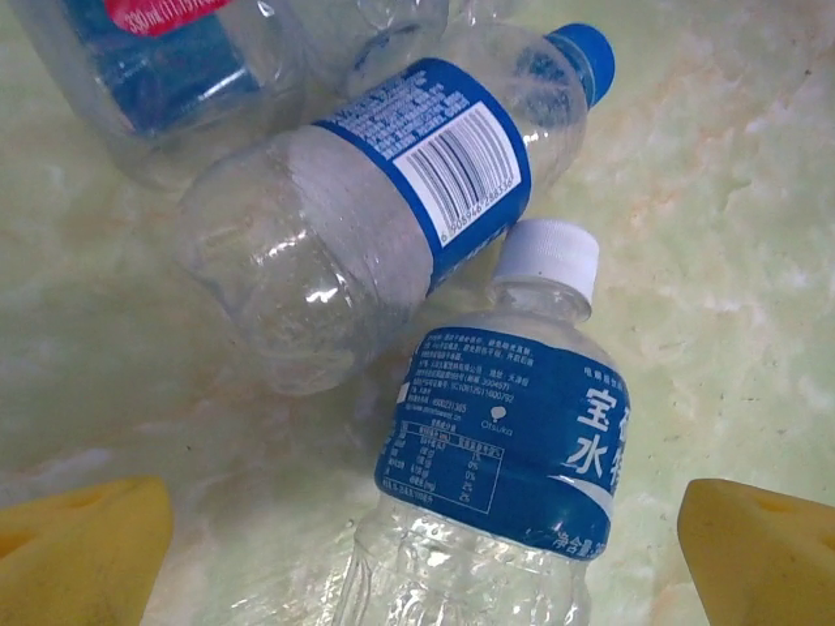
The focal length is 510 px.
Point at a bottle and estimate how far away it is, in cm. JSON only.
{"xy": [497, 475], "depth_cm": 11.7}
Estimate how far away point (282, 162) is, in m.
0.12
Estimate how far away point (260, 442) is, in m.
0.15
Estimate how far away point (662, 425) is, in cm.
20.9
